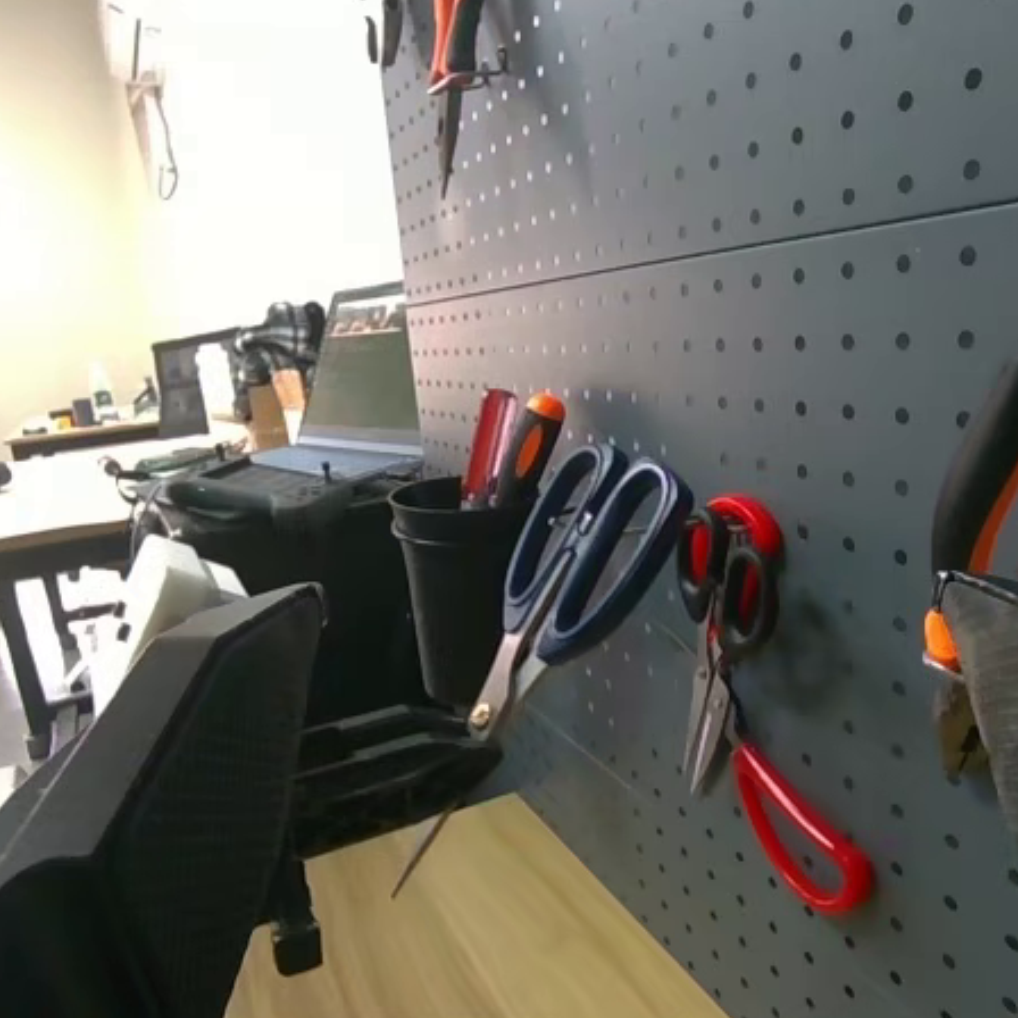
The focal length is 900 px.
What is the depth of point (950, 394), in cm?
26.6
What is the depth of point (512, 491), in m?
0.500
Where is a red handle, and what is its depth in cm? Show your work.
Position in the image: (760, 782)
Endpoints: (737, 783), (860, 904)
Span in pixels = sqrt((860 - 737)**2 + (904 - 783)**2) = 173 px
Physical span ~ 7.2 cm
Depth = focal length * physical span / span in pixels = 900 * 7.2 / 173 = 37.5 cm
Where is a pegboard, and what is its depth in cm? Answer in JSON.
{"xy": [812, 369], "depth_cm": 31.8}
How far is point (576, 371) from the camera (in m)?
0.481
